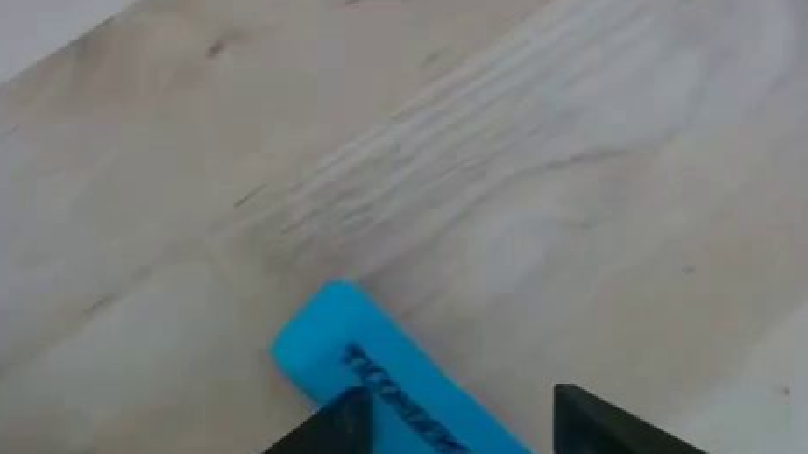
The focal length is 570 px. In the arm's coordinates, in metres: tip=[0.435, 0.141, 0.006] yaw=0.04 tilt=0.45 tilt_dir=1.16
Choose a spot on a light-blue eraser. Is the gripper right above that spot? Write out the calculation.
Light-blue eraser: at (405, 414)
Where the gripper would land: (458, 404)
Offset right in the image ≈ -0.011 m
Offset up in the image ≈ -0.002 m
Image right, in the arm's axes = (cos(yaw), sin(yaw)) = (cos(0.04), sin(0.04)) = (0.999, 0.040)
Image up, in the arm's axes = (-sin(yaw), cos(yaw)) = (-0.040, 0.999)
Move = offset right * image right + offset up * image up = -0.011 * (0.999, 0.040) + (-0.002) * (-0.040, 0.999) = (-0.011, -0.002) m
New position = tip + move = (0.435, 0.141) + (-0.011, -0.002) = (0.424, 0.139) m
Distance to move = sqrt((-0.011)^2 + (-0.002)^2) = 0.011 m
Lined up (within 0.02 m)? 0.011 < 0.02, so yes
